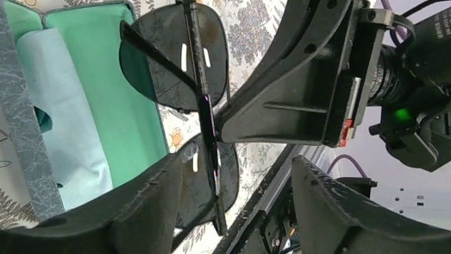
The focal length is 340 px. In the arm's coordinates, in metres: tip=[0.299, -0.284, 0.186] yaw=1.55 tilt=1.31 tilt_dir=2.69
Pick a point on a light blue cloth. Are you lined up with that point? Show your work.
Light blue cloth: at (72, 141)
Where the gripper would land if lowered vertically: (61, 167)
Gap right in the picture ≈ 0.018 m
Gap up in the picture ≈ 0.021 m
Picture right, in the arm's axes = (cos(yaw), sin(yaw)) = (cos(1.55), sin(1.55)) = (0.021, 1.000)
Picture up, in the arm's axes = (-sin(yaw), cos(yaw)) = (-1.000, 0.021)
Move = gap right × picture right + gap up × picture up = 0.018 × (0.021, 1.000) + 0.021 × (-1.000, 0.021) = (-0.021, 0.018) m
New position = tip + move = (0.299, -0.284) + (-0.021, 0.018) = (0.278, -0.266) m
Distance to move = √((-0.021)² + 0.018²) = 0.028 m
Lined up (within 0.02 m)? 0.028 ≥ 0.02, so no
